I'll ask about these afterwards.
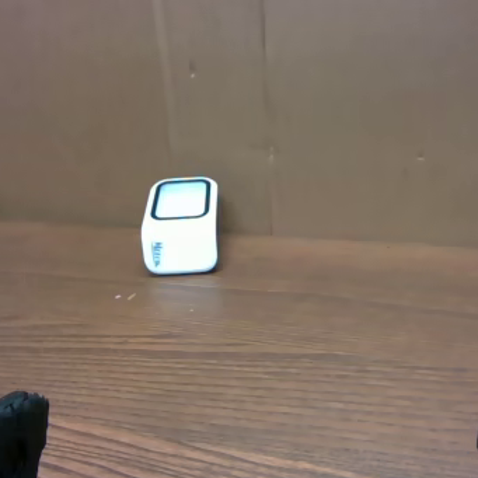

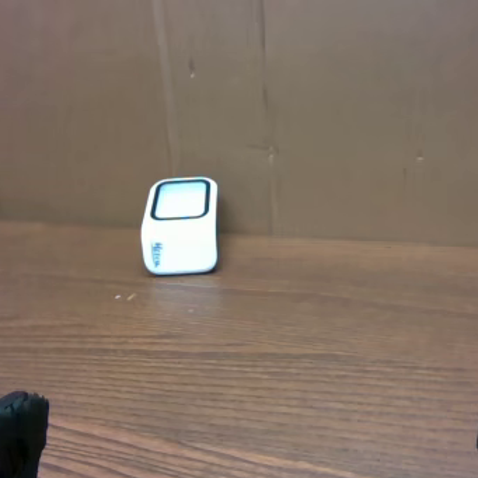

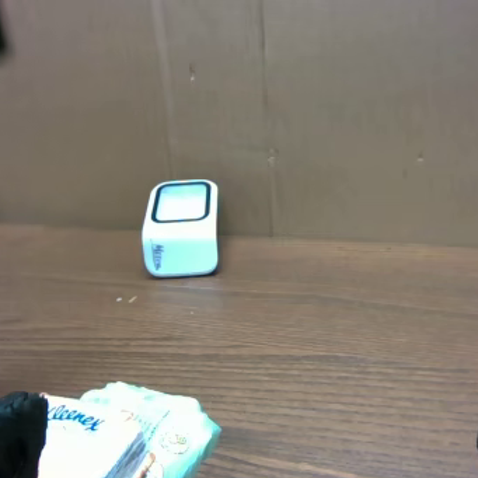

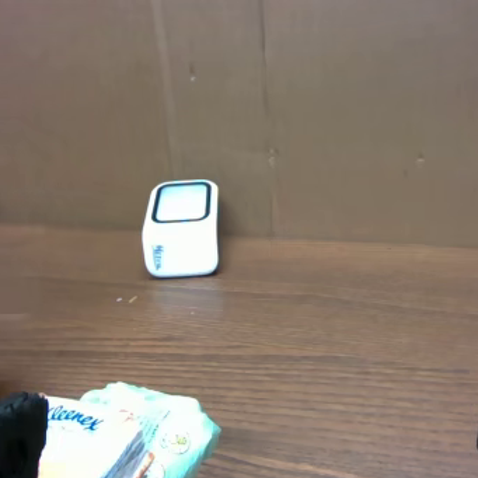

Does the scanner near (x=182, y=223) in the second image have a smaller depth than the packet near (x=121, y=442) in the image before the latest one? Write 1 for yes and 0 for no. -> 0
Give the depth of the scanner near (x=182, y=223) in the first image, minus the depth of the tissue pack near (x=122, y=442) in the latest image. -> 14.8 inches
